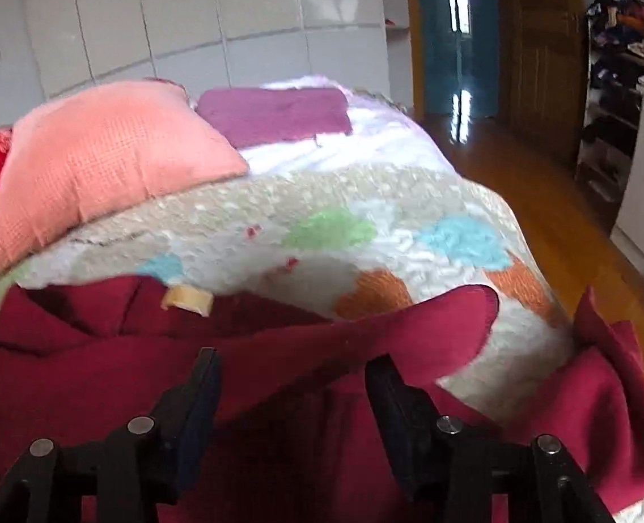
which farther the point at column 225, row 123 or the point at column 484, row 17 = the point at column 484, row 17
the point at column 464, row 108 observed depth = 2685 mm
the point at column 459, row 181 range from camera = 458 mm
